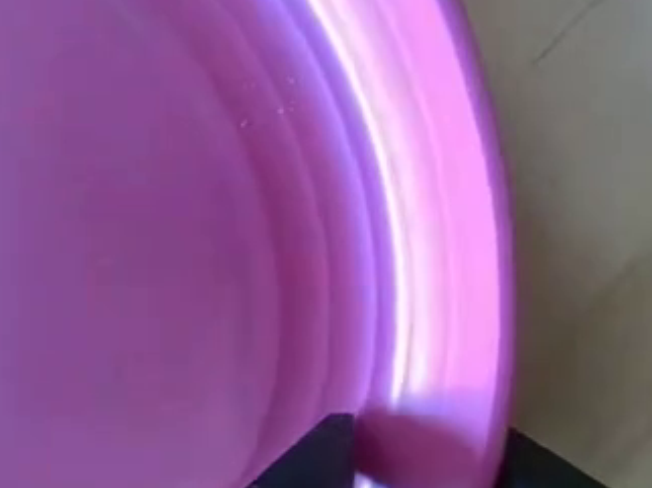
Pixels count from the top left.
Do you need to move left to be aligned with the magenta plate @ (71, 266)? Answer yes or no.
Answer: yes
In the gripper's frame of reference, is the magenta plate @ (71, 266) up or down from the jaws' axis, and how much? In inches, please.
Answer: 1.1 inches up
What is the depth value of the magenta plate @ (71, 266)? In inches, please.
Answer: 4.3 inches
